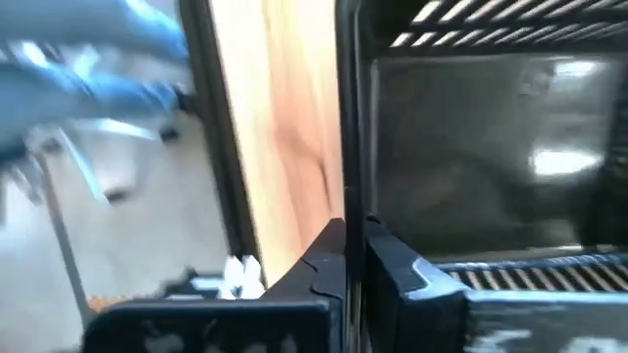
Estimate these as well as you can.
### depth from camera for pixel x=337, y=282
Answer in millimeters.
63 mm

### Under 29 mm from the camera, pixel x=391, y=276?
no

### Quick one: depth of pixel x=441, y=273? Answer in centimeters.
6.8 cm

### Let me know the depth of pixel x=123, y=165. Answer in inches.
48.2 in

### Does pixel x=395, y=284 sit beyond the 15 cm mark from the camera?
no

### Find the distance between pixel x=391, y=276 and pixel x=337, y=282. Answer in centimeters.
1.2 cm

